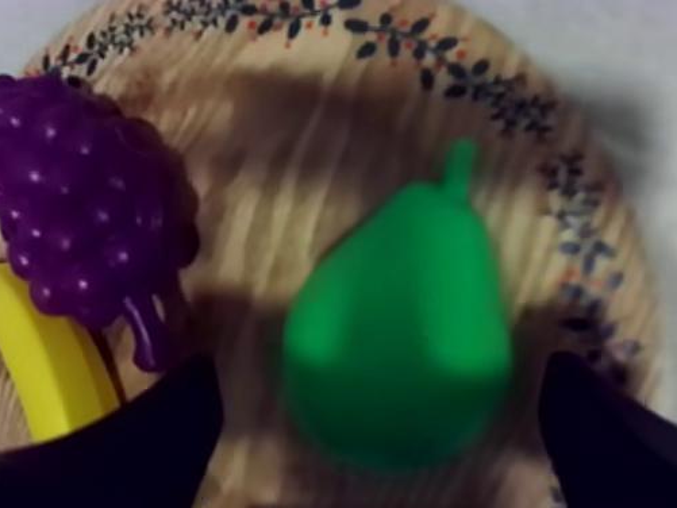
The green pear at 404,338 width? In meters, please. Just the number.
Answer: 0.058
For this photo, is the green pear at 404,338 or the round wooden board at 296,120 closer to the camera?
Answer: green pear
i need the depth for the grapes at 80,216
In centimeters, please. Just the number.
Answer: 13.2
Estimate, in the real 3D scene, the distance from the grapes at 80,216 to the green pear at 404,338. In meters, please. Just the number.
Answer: 0.099
